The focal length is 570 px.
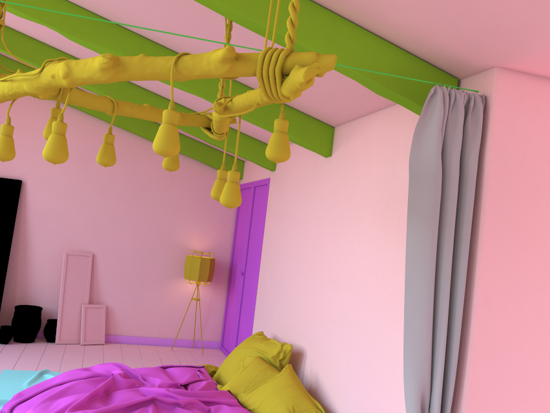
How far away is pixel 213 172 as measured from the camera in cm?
889

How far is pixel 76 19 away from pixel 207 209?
440 cm

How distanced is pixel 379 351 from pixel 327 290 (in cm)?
111

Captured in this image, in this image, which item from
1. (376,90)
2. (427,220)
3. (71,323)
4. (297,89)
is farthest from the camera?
(71,323)

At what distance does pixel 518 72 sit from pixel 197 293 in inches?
242

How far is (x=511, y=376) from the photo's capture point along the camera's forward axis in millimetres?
3256

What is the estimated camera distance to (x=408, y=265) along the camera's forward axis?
128 inches

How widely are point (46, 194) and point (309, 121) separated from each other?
459 cm

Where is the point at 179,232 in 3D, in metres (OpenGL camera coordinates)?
(-1.46, -0.40, -8.71)

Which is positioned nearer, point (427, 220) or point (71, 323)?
point (427, 220)

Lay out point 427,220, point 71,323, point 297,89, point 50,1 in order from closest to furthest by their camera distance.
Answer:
point 297,89, point 427,220, point 50,1, point 71,323

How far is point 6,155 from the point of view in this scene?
8.67 feet

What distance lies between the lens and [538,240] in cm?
333

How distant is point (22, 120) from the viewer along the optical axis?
8082mm

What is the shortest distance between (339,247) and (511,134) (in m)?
2.07

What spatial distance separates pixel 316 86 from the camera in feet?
15.1

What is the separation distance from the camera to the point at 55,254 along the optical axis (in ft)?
26.9

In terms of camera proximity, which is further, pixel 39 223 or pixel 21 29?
pixel 39 223

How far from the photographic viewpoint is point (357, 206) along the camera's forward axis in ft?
15.7

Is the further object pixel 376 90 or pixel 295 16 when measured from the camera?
pixel 376 90

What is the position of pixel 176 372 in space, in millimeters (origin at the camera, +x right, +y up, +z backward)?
(-972, -1636, -5641)

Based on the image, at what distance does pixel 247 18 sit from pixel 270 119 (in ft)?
6.99

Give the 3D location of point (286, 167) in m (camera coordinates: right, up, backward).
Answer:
(0.13, 0.47, -6.81)
